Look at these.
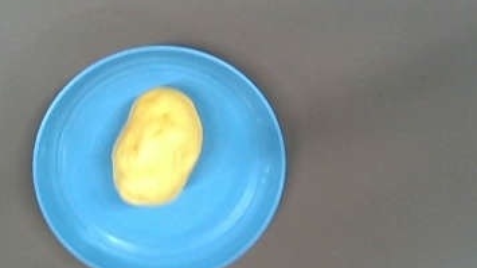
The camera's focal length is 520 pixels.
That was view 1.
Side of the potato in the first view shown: left.
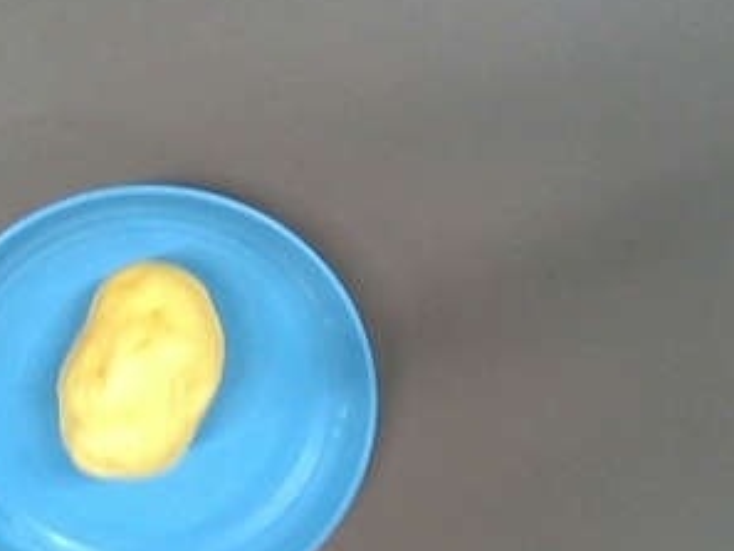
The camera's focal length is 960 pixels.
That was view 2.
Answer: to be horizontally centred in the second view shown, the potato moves right.
